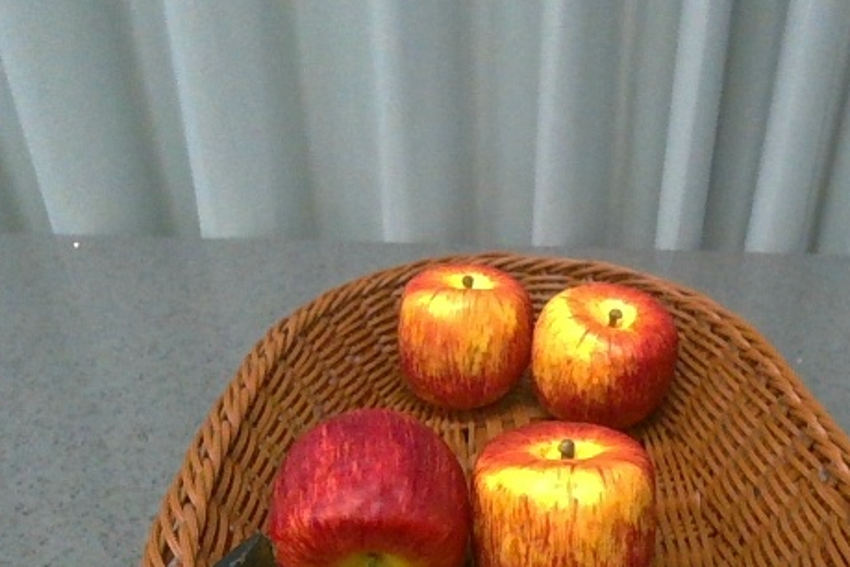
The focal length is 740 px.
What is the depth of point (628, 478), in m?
0.245
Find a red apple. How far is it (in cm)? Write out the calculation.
Position in the image: (463, 330)
Opposite edges: (465, 264), (465, 408)
Apparent size = 408 - 264 = 144 px
Real size ≈ 7.6 cm
Depth = focal length * real size / apparent size = 740 * 7.6 / 144 = 39.1 cm
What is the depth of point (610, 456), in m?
0.255
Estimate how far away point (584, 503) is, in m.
0.237
